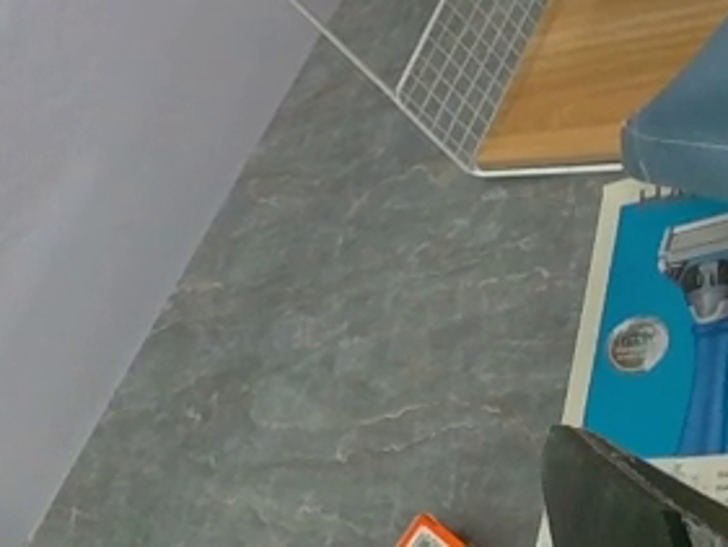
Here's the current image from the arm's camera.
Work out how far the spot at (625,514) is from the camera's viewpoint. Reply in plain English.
The camera sees the spot at (625,514) at a depth of 12.0 centimetres.

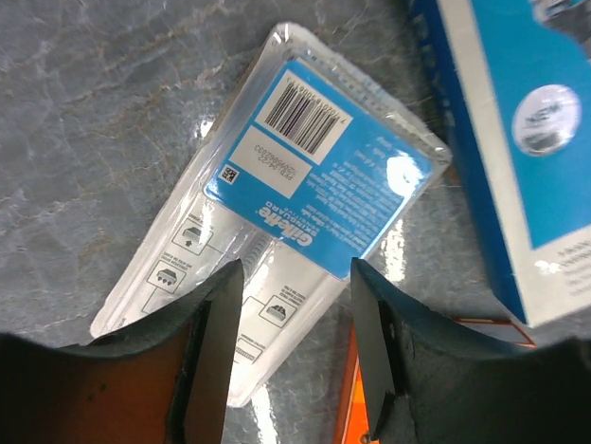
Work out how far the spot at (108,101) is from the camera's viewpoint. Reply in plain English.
The camera sees the spot at (108,101) at a depth of 17.0 centimetres.

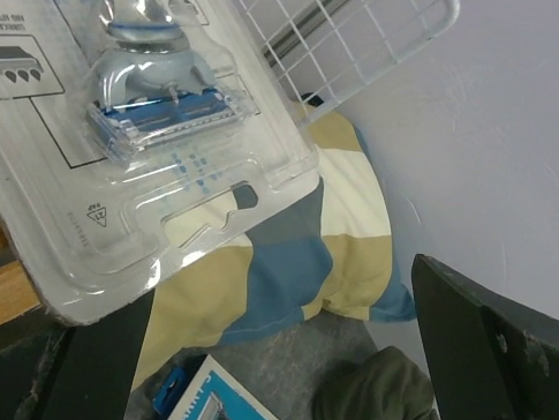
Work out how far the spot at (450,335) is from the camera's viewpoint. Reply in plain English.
The camera sees the spot at (450,335) at a depth of 11.3 centimetres.

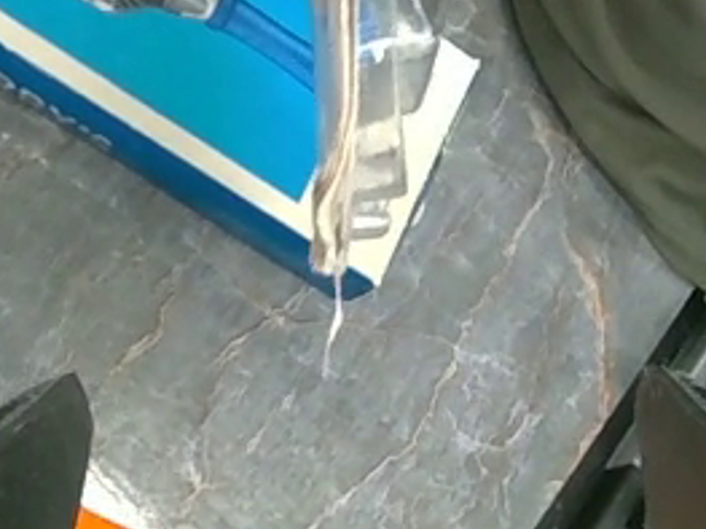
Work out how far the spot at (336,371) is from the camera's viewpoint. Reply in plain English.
The camera sees the spot at (336,371) at a depth of 40.8 centimetres.

